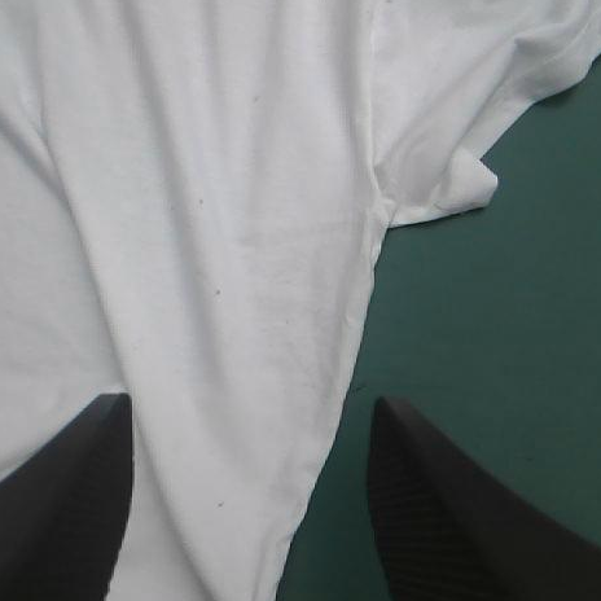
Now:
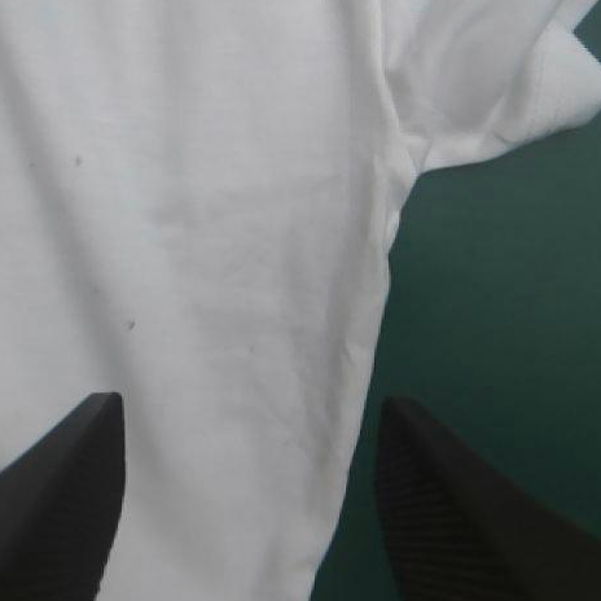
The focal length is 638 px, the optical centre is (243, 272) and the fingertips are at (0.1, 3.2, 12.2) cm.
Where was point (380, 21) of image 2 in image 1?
[371, 143]
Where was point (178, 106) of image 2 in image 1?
[258, 182]
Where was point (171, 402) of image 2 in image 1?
[236, 343]
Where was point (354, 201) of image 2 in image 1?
[354, 234]
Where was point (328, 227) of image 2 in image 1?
[339, 249]
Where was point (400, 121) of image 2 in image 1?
[381, 190]
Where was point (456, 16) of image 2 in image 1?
[411, 140]
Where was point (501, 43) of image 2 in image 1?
[435, 152]
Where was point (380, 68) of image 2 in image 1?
[370, 164]
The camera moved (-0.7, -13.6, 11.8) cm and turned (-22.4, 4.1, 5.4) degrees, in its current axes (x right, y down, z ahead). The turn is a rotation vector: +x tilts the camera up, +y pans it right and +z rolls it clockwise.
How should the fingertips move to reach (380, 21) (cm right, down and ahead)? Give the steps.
Match in image 1: (371, 143)
Lens distortion: small
With the camera's turn undone = (371, 143) rotated by (22.4, -4.1, -5.4) degrees = (314, -164)
Parallax in y = -164 - 21 = -185 px
Pixels from centre = -164 - 272 = -436 px
Depth = (focal length × move down - pixels from centre × move ahead) / parallax = (638 × (-13.6) - (-436) × 11.8) / (-185) = (-8676.8 - (-5144.8)) / (-185) = -3532 / (-185) = 19.1 cm
Right of the camera = (x - centre x) × depth / focal length = (380 - 243) × 19.1 / 638 = 4.1 cm
Down from the camera = (y - centre y) × depth / focal length = (21 - 272) × 19.1 / 638 = -7.5 cm
From the fingertips = (right, down, depth) - fingertips = (4.1, -7.5, 19.1) - (0.1, 3.2, 12.2) = (4.0, -10.7, 6.9) cm
Would the fingertips close on that exact spot? no
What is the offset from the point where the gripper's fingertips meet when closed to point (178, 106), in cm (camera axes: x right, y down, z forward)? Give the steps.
Match in image 1: (258, 182)
Lens distortion: small
With the camera's turn undone = (258, 182) rotated by (22.4, -4.1, -5.4) degrees = (188, -102)
Parallax in y = -102 - 106 = -208 px
Pixels from centre = -102 - 272 = -374 px
Depth = (focal length × move down - pixels from centre × move ahead) / parallax = (638 × (-13.6) - (-374) × 11.8) / (-208) = (-8676.8 - (-4413.2)) / (-208) = -4263.6 / (-208) = 20.5 cm
Right of the camera = (x - centre x) × depth / focal length = (178 - 243) × 20.5 / 638 = -2.1 cm
Down from the camera = (y - centre y) × depth / focal length = (106 - 272) × 20.5 / 638 = -5.3 cm
From the fingertips = (right, down, depth) - fingertips = (-2.1, -5.3, 20.5) - (0.1, 3.2, 12.2) = (-2.2, -8.5, 8.3) cm
Would the fingertips close on that exact spot? no
